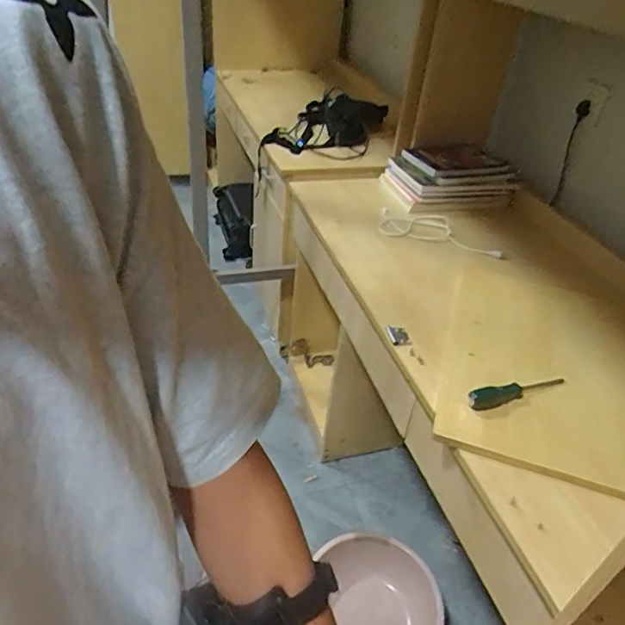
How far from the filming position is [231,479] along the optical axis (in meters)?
0.348

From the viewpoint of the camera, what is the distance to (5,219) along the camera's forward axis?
0.182m

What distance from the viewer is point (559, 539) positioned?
0.650 meters

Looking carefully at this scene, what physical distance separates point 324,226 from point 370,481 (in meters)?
0.763

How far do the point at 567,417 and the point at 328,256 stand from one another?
627 mm

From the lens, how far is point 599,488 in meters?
0.704

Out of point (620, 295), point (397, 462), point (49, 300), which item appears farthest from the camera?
point (397, 462)

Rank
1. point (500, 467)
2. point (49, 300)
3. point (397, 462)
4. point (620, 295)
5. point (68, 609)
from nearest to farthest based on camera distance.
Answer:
point (49, 300) < point (68, 609) < point (500, 467) < point (620, 295) < point (397, 462)

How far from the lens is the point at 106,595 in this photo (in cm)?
29.8

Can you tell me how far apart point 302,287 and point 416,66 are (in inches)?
30.86

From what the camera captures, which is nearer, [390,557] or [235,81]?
[390,557]

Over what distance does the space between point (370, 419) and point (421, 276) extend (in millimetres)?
518

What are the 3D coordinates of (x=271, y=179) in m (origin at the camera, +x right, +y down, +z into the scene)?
(-0.130, -0.423, 1.652)

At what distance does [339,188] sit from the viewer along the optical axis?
1.399 metres

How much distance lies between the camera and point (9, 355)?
181 mm

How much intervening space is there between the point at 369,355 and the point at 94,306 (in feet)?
2.877

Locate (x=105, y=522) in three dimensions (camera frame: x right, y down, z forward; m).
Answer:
(-0.106, 0.108, 0.267)

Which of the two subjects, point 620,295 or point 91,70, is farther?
point 620,295

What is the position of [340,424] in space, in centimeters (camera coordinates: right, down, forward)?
(8.2, 32.8, 151.4)

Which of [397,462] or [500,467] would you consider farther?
[397,462]

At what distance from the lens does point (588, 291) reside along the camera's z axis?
3.589ft

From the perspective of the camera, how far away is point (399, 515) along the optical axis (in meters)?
1.444

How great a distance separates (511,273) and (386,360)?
1.195ft
